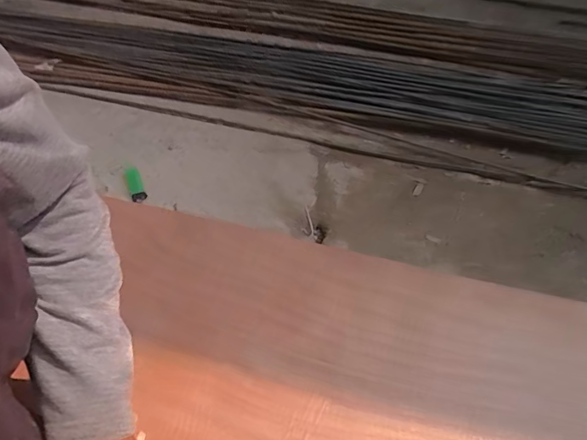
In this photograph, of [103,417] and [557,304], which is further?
[557,304]

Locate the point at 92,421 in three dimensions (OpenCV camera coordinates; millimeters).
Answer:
(-126, 126, 265)

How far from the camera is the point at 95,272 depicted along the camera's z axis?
29.4cm

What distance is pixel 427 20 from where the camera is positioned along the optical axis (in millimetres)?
1269

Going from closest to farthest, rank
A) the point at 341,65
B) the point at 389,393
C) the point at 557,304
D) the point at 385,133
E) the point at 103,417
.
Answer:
the point at 103,417 → the point at 389,393 → the point at 557,304 → the point at 385,133 → the point at 341,65

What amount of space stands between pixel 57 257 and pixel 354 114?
704 millimetres

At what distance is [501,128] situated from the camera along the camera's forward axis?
86.7cm

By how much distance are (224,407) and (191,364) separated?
0.07m

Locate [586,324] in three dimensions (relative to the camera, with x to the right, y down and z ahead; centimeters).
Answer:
(41.5, 14.8, 59.8)

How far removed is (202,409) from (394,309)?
0.933 ft

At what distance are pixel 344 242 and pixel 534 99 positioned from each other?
59.0 centimetres

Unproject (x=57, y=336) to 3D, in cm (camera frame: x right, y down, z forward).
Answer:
(-15.0, 7.4, 27.0)

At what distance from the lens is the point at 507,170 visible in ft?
2.75

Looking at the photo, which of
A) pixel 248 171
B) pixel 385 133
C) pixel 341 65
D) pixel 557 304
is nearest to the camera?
pixel 557 304

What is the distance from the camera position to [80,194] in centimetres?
29.5

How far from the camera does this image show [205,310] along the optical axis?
1.827 ft

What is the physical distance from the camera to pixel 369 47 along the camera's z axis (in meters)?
1.10

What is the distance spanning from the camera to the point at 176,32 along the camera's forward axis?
108.6cm

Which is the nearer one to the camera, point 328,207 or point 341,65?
point 328,207

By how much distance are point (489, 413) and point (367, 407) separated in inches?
5.67

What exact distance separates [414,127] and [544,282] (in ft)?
1.26

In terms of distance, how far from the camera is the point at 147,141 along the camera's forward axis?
0.82 m

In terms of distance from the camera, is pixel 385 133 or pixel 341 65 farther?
pixel 341 65
